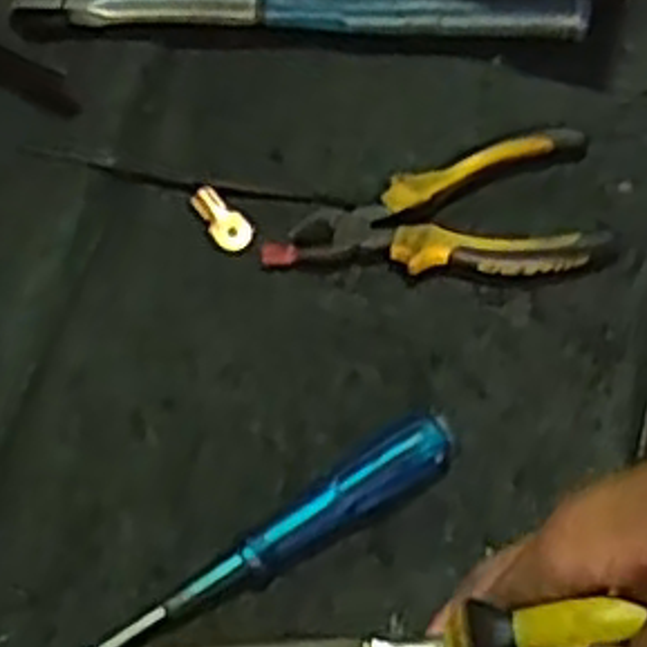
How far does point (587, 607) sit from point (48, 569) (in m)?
0.28

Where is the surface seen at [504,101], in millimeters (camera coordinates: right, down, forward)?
(98, -119, 663)

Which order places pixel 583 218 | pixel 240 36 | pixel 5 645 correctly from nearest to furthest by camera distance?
pixel 5 645 < pixel 583 218 < pixel 240 36

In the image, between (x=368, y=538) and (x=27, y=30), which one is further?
(x=27, y=30)

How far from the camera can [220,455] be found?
597 millimetres

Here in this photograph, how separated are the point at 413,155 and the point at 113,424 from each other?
207 millimetres

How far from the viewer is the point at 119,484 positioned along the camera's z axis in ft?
1.92

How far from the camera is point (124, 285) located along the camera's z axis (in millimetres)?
624

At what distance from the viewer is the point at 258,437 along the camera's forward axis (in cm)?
60.1

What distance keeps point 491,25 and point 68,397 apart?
11.53 inches

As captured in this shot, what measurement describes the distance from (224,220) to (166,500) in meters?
0.14

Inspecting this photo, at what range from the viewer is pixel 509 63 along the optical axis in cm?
67.4

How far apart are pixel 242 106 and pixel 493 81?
0.14 meters

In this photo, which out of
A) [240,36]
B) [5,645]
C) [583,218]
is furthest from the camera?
[240,36]

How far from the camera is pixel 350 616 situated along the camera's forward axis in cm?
57.0

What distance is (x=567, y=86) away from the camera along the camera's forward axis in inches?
26.34

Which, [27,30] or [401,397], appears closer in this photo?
[401,397]

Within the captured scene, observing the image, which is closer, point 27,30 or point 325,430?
point 325,430

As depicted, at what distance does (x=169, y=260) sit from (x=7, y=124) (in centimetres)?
12.4

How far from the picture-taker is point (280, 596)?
1.860 feet

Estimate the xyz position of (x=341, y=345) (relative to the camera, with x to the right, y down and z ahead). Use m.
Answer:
(0.009, 0.011, 0.608)

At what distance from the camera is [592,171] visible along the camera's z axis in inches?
25.20

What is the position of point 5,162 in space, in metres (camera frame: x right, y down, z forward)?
(-0.168, -0.086, 0.663)
